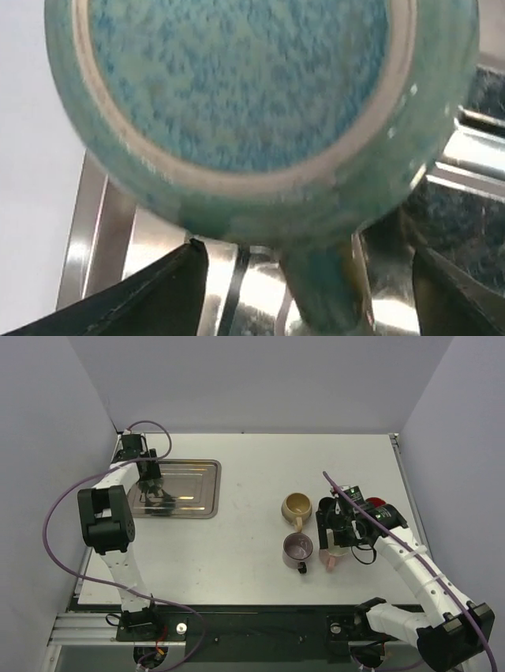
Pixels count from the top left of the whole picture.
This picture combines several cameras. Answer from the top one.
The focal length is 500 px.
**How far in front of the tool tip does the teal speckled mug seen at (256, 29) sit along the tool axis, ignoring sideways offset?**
0.011 metres.

